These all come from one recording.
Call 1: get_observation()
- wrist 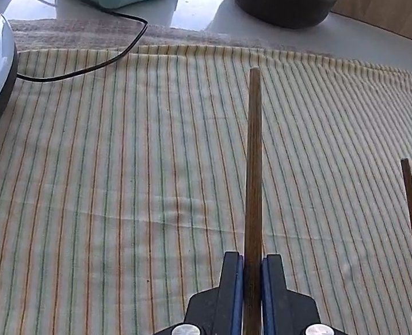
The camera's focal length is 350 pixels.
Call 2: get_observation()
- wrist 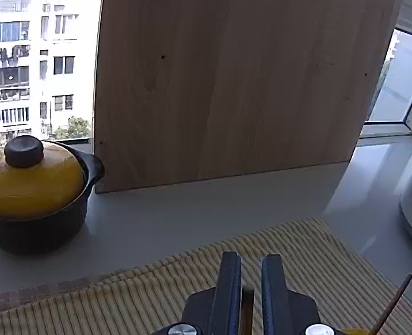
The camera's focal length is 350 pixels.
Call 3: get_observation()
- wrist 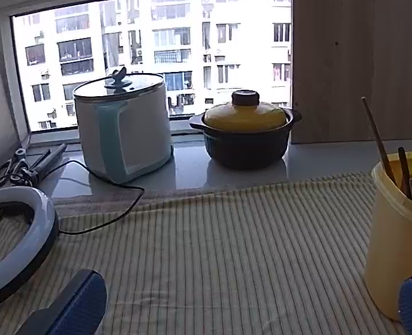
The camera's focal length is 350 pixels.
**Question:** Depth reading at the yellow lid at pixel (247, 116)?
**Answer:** 58.9 cm.

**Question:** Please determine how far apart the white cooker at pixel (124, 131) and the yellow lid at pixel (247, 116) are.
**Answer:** 20.3 cm.

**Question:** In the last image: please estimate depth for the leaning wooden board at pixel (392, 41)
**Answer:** 62.2 cm.

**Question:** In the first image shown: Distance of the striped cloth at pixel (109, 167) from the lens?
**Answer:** 24.1 cm.

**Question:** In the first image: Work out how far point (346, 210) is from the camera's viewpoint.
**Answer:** 26.3 cm.

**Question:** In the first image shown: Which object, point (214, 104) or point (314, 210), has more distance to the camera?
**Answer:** Point (214, 104).

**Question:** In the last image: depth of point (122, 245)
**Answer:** 43.7 cm.

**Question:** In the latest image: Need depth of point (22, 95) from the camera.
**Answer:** 74.3 cm.

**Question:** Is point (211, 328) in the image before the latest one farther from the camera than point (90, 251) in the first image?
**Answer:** No.

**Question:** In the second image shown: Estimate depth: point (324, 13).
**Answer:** 52.8 cm.

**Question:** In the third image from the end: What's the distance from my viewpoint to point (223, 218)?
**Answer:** 23.6 cm.

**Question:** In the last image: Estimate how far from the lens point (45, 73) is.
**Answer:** 73.6 cm.

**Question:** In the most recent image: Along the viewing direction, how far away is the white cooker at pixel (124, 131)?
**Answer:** 54.6 cm.

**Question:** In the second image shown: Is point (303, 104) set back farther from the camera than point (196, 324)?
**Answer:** Yes.

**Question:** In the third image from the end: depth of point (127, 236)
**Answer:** 21.3 cm.

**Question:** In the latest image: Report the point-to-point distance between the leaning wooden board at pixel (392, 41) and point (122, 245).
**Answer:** 62.9 cm.

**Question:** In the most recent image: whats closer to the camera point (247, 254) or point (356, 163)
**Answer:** Point (247, 254).

